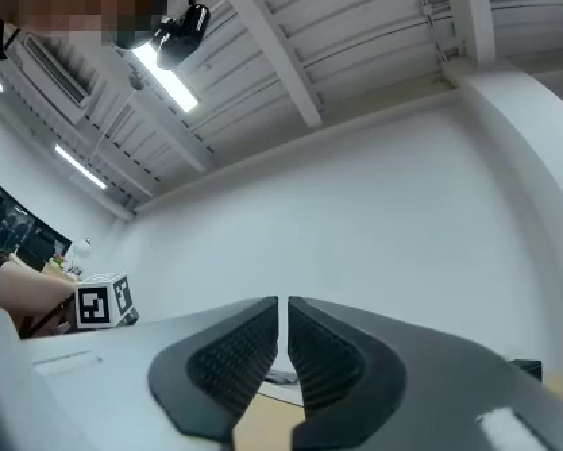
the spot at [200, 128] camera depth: 2.338 m.
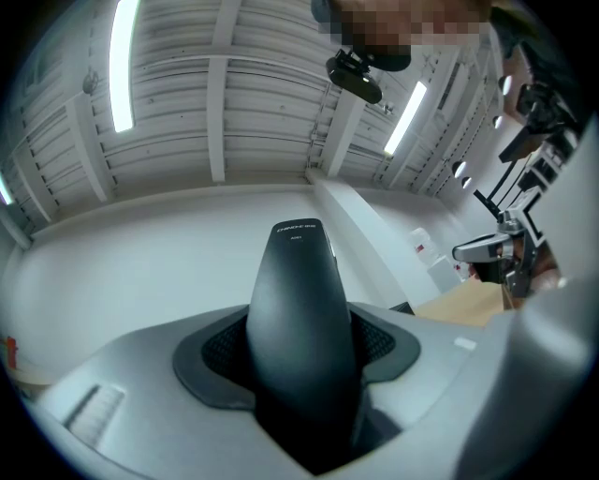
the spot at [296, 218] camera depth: 1.630 m.
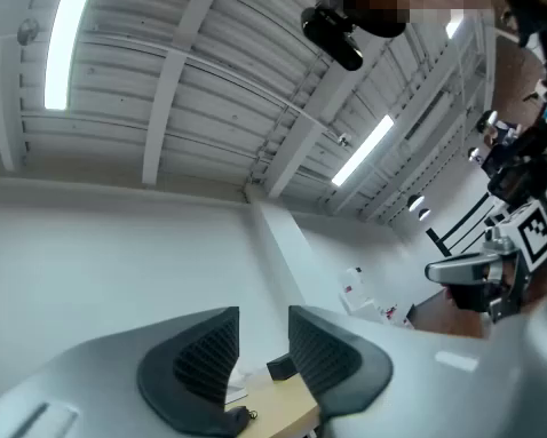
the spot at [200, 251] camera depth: 1.590 m.
